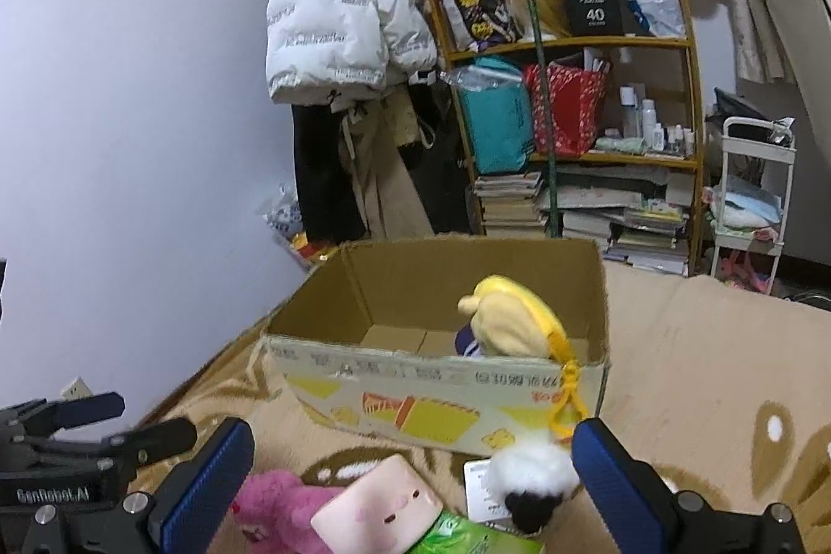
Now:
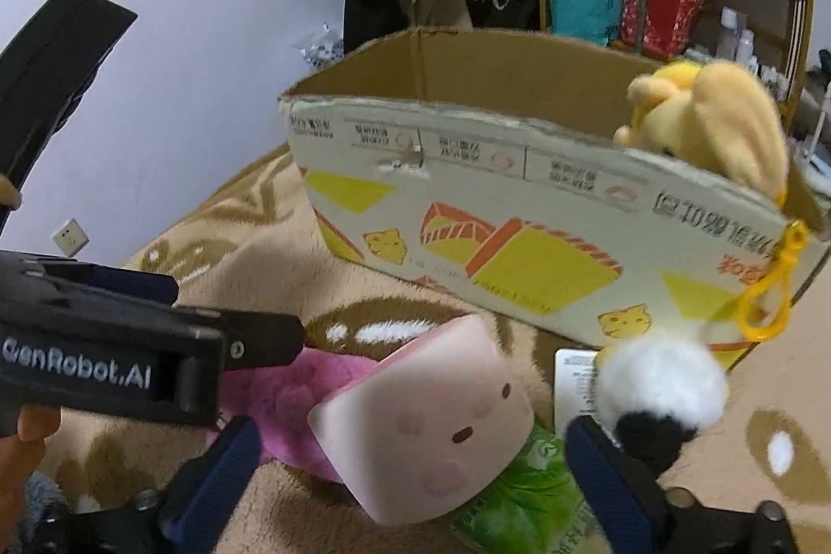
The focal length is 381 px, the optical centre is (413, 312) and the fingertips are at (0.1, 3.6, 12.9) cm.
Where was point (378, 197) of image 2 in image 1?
[333, 389]
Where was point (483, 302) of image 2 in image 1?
[413, 442]
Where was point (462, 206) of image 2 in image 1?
[380, 393]
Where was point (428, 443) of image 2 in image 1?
[371, 525]
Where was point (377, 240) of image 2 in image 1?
[339, 412]
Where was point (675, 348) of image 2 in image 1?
[526, 450]
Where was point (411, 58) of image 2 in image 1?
[345, 268]
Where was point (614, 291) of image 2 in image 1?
[481, 424]
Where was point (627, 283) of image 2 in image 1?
[486, 418]
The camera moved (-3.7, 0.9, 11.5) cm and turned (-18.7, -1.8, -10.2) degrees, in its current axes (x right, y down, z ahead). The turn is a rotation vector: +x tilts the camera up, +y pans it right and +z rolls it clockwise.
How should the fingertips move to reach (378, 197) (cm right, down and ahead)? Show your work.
Match in image 1: (333, 389)
Lens distortion: too large to triangulate
Estimated depth ≈ 17.4 cm
Right of the camera ≈ -1.7 cm
Down from the camera ≈ -5.4 cm
Offset = (right, down, depth) - fingertips = (-1.7, -5.4, 17.4) - (0.1, 3.6, 12.9) = (-1.8, -9.0, 4.5) cm
Between the fingers? no
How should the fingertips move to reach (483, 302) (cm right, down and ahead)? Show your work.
Match in image 1: (413, 442)
Lens distortion: small
Corrected for the turn = (413, 442) rotated by (18.7, 1.8, 10.2) degrees = (414, 313)
Disparity in x = 414 - 483 = -69 px
Pixels from centre = 414 - 413 = 1 px
Depth = (focal length × move right - pixels from centre × move ahead) / disparity = (381 × (-3.7) - 1 × 11.5) / (-69) = (-1409.7 - 11.5) / (-69) = -1421.2 / (-69) = 20.6 cm
Right of the camera = (x - centre x) × depth / focal length = (483 - 413) × 20.6 / 381 = 3.8 cm
Down from the camera = (y - centre y) × depth / focal length = (302 - 312) × 20.6 / 381 = -0.5 cm
Offset = (right, down, depth) - fingertips = (3.8, -0.5, 20.6) - (0.1, 3.6, 12.9) = (3.7, -4.1, 7.7) cm
Between the fingers? no
